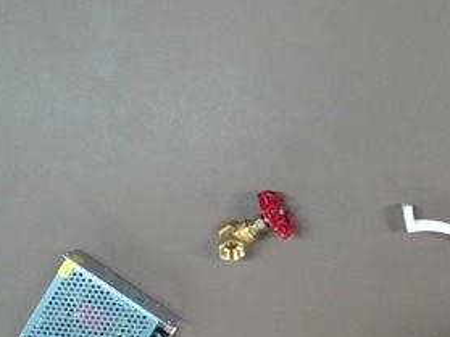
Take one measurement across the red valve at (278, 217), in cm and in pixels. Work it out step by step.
True span ≈ 4.8 cm
Edge pixels: (263, 190), (288, 236)
Span in pixels = √((288 − 263)² + (236 − 190)²) = 52 px
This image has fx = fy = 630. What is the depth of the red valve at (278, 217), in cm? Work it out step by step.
Depth = focal length × true span ÷ span in pixels = 630 × 4.8 ÷ 52 = 58.2 cm
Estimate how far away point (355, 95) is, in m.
0.603
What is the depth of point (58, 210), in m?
0.637
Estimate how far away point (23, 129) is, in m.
0.625
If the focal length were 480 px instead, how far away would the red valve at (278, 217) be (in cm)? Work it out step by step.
Depth = focal length × true span ÷ span in pixels = 480 × 4.8 ÷ 52 = 44.3 cm
